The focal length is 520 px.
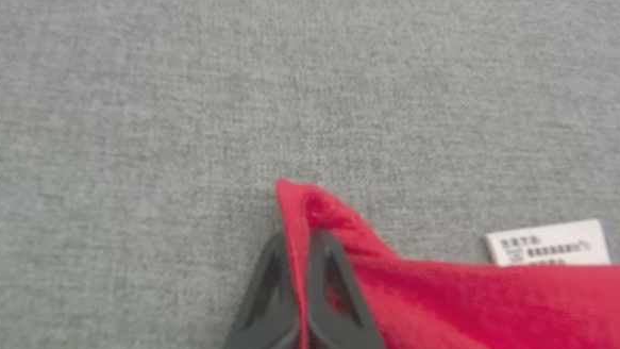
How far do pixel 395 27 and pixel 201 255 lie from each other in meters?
0.087

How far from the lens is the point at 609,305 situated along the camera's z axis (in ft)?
0.350

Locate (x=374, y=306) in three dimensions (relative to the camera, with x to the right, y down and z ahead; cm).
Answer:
(1.2, 2.5, 9.8)

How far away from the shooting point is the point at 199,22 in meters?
0.133

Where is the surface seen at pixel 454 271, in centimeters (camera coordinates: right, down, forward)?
(2.9, 2.0, 10.4)

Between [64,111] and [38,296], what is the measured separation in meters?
0.041

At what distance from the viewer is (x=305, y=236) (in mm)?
100

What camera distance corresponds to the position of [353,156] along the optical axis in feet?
0.386

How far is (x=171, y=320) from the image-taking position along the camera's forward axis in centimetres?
9.0

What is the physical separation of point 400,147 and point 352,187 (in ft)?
0.058

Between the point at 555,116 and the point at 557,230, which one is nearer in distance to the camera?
the point at 557,230

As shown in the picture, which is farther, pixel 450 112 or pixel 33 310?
pixel 450 112

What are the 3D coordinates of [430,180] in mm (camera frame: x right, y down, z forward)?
(27, 1, 118)

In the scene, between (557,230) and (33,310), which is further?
(557,230)

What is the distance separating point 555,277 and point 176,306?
0.255 feet

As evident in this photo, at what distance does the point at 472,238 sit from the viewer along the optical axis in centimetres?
11.1

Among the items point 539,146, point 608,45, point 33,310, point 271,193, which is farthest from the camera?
point 608,45

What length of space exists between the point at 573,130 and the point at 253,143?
0.276 feet

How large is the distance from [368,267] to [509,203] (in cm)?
4.0

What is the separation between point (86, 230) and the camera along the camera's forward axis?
9.6 cm

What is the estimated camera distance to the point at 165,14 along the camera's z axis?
133mm

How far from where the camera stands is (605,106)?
0.475ft

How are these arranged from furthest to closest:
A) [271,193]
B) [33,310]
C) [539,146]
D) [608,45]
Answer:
[608,45] → [539,146] → [271,193] → [33,310]
